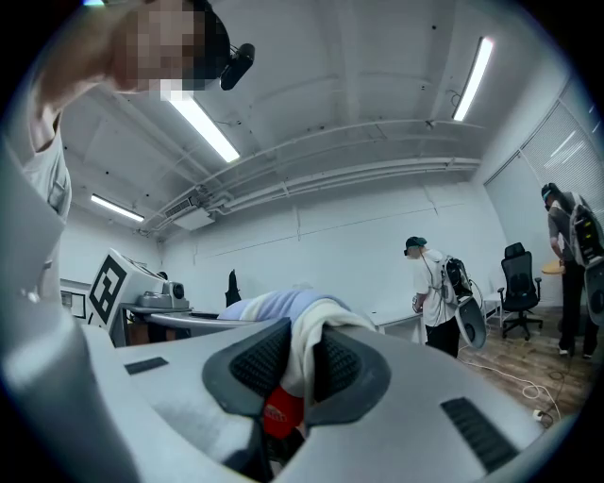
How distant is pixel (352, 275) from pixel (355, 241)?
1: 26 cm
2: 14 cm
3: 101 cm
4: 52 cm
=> 4
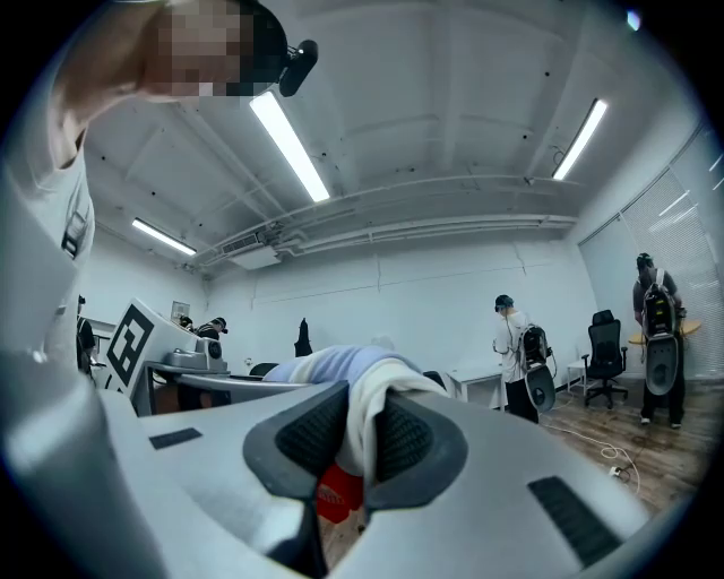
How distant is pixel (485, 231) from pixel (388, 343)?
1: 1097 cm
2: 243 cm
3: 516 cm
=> 2
